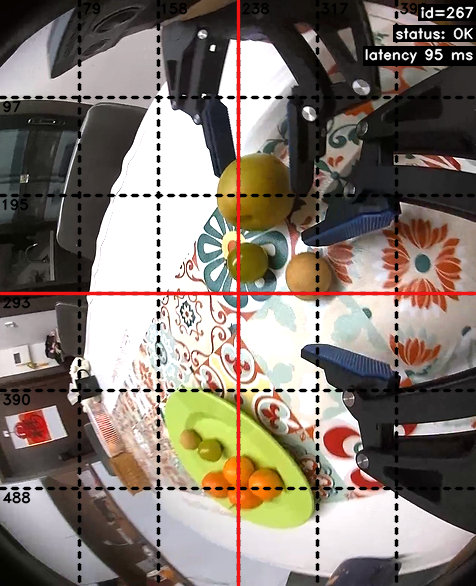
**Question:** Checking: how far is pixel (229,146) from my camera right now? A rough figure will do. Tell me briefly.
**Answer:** Somewhere near 125 mm.

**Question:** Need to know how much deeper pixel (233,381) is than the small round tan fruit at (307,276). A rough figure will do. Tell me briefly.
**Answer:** It's 78 mm farther away.

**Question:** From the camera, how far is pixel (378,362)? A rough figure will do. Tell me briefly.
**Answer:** Its depth is about 77 mm.

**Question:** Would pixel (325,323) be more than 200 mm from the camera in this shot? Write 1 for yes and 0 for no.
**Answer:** 0

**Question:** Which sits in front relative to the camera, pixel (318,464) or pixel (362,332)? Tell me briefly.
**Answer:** It's pixel (362,332).

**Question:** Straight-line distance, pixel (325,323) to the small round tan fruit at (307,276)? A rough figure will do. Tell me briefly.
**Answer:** My estimate is 38 mm.

